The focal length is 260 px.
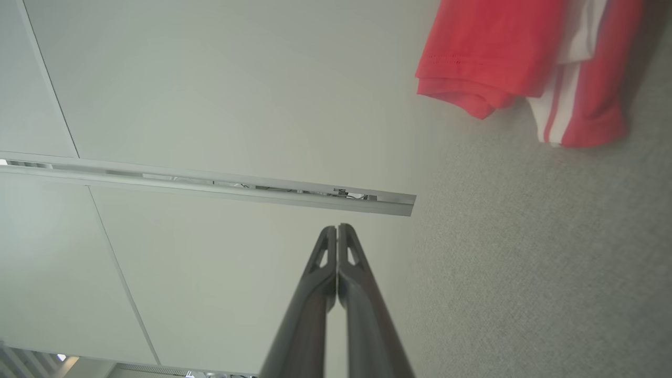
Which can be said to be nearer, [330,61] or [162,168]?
[330,61]

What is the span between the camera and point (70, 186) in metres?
0.742

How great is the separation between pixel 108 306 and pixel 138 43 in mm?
926

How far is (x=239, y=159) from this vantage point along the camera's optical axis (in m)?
0.715

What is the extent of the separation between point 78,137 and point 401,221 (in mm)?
944

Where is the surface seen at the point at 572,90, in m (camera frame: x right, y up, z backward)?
(0.122, 0.062, -0.129)

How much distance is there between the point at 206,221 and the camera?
79.3cm

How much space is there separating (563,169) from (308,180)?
0.623 metres

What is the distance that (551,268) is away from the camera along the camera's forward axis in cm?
15.9

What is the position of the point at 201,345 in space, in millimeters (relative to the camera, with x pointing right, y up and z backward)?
(-554, -553, -1054)

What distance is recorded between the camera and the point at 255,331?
100.7 cm

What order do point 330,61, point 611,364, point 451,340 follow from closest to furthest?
point 611,364, point 451,340, point 330,61

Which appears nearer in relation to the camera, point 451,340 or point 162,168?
point 451,340

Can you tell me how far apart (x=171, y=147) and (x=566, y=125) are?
816mm

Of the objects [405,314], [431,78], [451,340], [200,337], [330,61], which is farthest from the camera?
[200,337]

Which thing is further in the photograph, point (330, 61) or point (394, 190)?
point (394, 190)

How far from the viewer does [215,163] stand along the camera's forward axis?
0.721m

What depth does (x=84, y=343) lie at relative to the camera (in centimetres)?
105.6

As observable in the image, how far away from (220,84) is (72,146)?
18.89 inches

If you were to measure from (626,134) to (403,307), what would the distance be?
1.112ft

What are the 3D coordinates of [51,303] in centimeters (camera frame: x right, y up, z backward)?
(-110.8, -36.1, -95.3)

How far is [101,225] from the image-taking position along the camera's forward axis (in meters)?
0.803

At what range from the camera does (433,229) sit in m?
0.334
